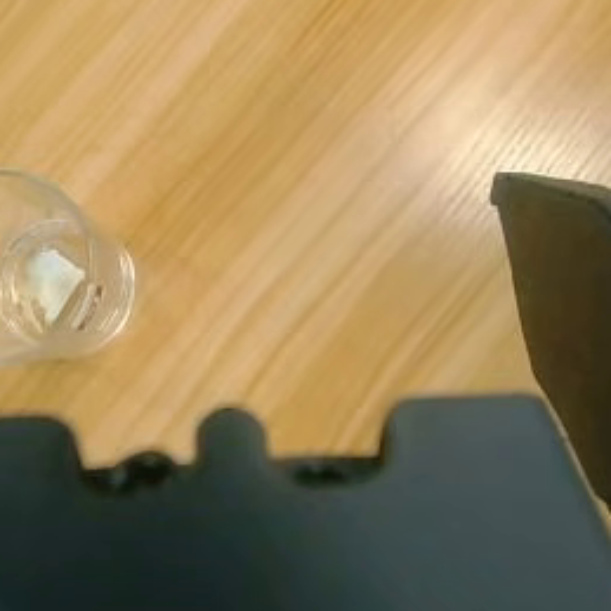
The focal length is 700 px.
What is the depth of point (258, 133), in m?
0.330
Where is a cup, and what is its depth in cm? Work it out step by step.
Pixel: (38, 279)
Opposite edges: (20, 170), (42, 359)
Size in the image = √((42 - 20)² + (359 - 170)²) = 190 px
True size ≈ 9.2 cm
Distance = focal length · true size / size in the image = 700 · 9.2 / 190 = 33.9 cm
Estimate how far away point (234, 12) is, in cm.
33.8
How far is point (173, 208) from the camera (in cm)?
33.0
